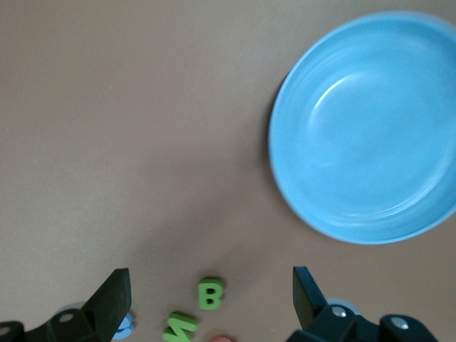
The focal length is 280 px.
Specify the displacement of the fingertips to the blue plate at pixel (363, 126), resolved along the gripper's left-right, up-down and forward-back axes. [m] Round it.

0.14 m right / 0.09 m up / 0.10 m forward

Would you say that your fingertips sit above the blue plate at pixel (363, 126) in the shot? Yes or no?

no

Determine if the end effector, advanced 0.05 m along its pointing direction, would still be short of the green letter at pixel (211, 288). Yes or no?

yes

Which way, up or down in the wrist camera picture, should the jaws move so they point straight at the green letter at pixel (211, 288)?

down

